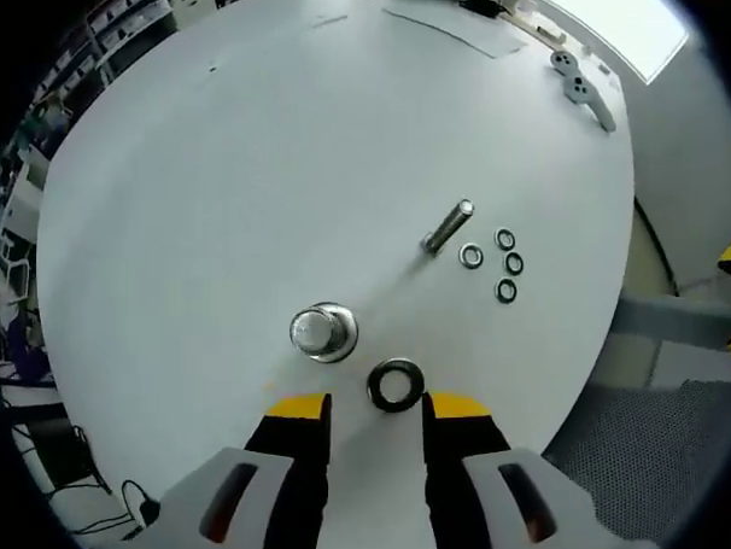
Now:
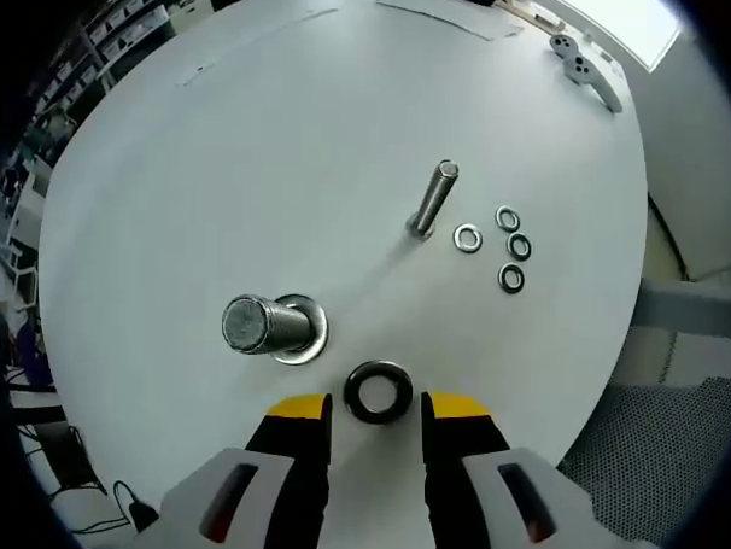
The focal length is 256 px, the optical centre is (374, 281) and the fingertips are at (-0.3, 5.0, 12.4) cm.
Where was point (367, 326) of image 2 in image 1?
[385, 329]
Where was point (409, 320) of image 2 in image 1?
[421, 324]
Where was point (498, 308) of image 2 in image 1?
[495, 316]
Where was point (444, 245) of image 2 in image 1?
[451, 261]
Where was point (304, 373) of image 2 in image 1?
[334, 369]
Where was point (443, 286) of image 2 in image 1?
[449, 296]
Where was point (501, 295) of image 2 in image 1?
[497, 304]
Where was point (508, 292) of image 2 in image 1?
[503, 302]
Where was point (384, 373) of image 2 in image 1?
[402, 368]
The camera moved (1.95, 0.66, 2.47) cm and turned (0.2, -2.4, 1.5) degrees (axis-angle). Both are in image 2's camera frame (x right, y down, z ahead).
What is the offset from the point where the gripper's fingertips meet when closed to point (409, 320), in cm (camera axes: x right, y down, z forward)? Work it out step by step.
In image 1: (421, 324)
Lens distortion: small
Corrected for the turn = (421, 324) rotated by (-0.2, 2.4, -1.5) degrees = (433, 324)
Parallax in x = 433 - 409 = 24 px
Pixels from centre = 433 - 374 = 59 px
Depth = (focal length · move right - pixels from centre · move ahead) / parallax = (256 · 1.95 - 59 · 2.47) / 24 = (499.2 - 145.73) / 24 = 353.47 / 24 = 14.7 cm
Right of the camera = (x - centre x) · depth / focal length = (409 - 374) · 14.7 / 256 = 2.0 cm
Down from the camera = (y - centre y) · depth / focal length = (320 - 281) · 14.7 / 256 = 2.2 cm
Offset = (right, down, depth) - fingertips = (2.0, 2.2, 14.7) - (-0.3, 5.0, 12.4) = (2.3, -2.8, 2.3) cm
If I closed now, would that point be between the fingertips? no
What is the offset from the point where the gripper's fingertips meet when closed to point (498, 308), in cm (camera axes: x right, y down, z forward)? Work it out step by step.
In image 1: (495, 316)
Lens distortion: too large to triangulate
Depth by eye ≈ 14.0 cm
Right of the camera ≈ 7.4 cm
Down from the camera ≈ 1.6 cm
Offset = (right, down, depth) - fingertips = (7.4, 1.6, 14.0) - (-0.3, 5.0, 12.4) = (7.7, -3.4, 1.6) cm
If I closed now, would that point be between the fingertips? no
